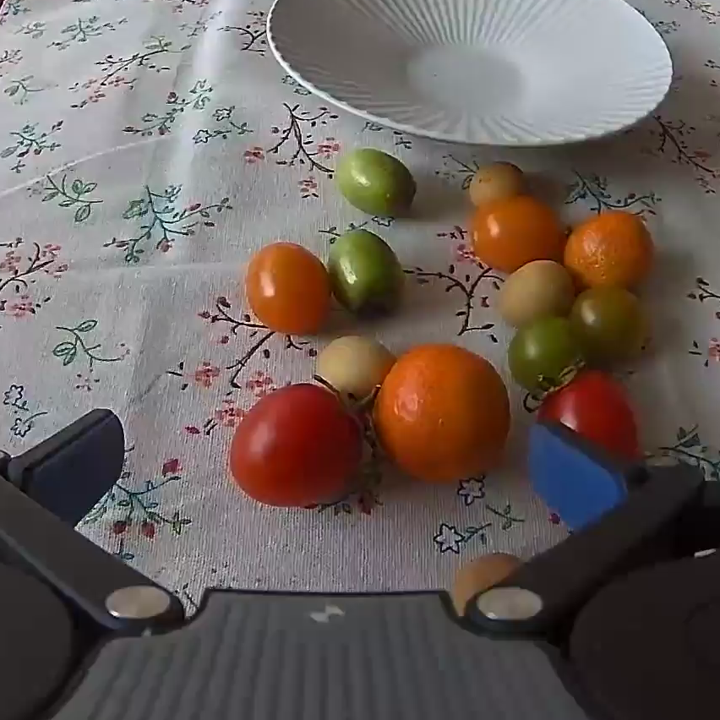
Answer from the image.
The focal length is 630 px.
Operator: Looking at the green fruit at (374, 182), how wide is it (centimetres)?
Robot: Looks like 2.5 cm.
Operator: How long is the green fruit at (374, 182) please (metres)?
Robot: It's 0.036 m long.
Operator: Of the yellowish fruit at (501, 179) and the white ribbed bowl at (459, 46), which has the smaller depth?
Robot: The yellowish fruit.
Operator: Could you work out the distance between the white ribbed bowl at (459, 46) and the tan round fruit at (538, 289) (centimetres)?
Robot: roughly 18.7 cm
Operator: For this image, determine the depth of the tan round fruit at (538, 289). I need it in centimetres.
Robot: It's roughly 21.3 cm from the lens.
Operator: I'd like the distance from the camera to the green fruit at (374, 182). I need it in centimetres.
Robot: Depth: 25.3 cm.
